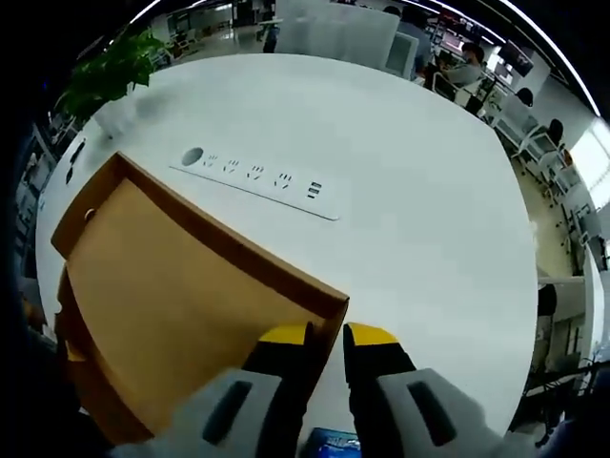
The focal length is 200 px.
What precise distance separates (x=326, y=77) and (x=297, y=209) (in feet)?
1.34

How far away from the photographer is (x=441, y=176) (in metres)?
0.28

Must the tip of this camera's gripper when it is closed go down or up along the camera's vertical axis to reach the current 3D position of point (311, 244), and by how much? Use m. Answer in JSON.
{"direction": "up", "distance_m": 0.043}

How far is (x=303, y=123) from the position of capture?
303 mm

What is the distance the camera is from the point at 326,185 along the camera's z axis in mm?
251

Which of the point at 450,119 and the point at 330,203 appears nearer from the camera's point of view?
the point at 330,203

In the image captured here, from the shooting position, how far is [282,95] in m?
0.34

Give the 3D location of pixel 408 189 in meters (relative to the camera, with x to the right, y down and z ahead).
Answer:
(0.127, -0.063, 0.262)

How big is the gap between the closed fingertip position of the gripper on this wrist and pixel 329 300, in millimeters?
29

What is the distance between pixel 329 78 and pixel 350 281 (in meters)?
0.48

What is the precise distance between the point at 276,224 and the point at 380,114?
0.31 m

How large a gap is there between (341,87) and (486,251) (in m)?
0.45

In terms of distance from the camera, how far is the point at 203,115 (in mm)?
309

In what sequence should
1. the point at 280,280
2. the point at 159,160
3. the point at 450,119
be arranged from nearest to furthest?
1. the point at 280,280
2. the point at 159,160
3. the point at 450,119

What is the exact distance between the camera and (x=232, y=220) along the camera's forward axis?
8.69 inches

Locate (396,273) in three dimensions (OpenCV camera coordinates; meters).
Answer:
(0.086, 0.044, 0.211)

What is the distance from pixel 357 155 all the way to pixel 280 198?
0.14 metres

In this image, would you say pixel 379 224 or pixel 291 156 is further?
pixel 291 156

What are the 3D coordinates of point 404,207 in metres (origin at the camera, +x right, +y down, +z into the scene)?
(0.113, -0.034, 0.248)

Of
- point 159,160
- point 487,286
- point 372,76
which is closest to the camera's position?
point 487,286

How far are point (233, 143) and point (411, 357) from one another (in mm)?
377

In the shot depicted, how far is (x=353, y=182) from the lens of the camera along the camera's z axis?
0.26 meters

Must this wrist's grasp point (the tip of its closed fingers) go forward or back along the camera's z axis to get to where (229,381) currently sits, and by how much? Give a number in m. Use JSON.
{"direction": "back", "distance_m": 0.078}

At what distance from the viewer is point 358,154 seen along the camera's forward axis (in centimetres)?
28.1

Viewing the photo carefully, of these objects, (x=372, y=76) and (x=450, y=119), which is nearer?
(x=450, y=119)

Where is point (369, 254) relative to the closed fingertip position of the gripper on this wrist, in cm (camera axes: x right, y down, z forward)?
(4.4, -3.3, 9.0)

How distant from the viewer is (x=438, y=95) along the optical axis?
460 millimetres
